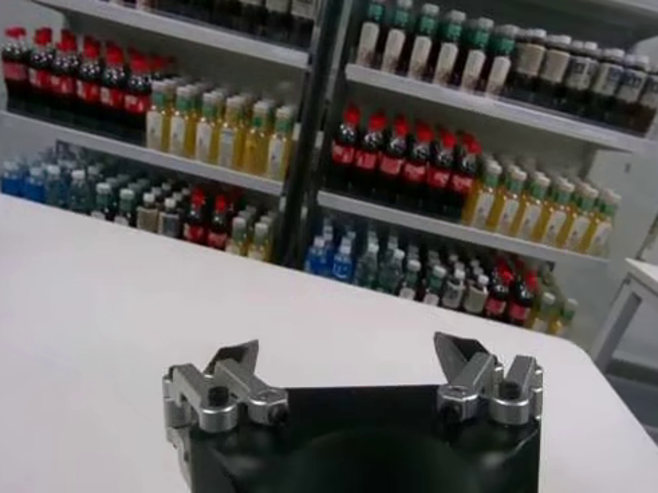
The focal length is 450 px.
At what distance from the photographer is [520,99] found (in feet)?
4.020

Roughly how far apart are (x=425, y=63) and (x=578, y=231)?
0.654 metres

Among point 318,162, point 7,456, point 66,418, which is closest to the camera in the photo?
point 7,456

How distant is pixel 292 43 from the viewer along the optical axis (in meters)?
1.241

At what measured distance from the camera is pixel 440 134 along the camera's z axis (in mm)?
1343

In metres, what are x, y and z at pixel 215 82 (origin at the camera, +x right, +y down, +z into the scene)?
(-0.376, -0.542, 1.481)

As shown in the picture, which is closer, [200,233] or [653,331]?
[200,233]

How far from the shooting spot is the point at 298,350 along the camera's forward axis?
0.448m

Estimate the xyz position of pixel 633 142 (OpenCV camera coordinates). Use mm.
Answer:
(837, -285, 1197)

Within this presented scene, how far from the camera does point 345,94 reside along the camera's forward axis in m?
1.238

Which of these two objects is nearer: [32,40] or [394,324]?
[394,324]

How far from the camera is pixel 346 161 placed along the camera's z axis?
1275 millimetres

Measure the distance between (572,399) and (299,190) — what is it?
874 mm

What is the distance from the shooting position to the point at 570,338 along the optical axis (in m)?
1.366

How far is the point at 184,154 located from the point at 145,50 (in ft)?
1.497

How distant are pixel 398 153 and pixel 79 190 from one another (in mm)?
978

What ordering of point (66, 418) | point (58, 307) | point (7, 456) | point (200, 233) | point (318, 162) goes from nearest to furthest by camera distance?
point (7, 456) → point (66, 418) → point (58, 307) → point (318, 162) → point (200, 233)

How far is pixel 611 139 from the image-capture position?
3.915 feet

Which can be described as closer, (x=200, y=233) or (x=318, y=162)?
(x=318, y=162)

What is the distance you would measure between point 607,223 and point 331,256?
0.812m

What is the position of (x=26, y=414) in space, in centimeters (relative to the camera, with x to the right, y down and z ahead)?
(-21.1, 11.7, 31.1)

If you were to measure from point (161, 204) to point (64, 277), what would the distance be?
3.122 feet

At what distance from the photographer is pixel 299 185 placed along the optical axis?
120.8 cm
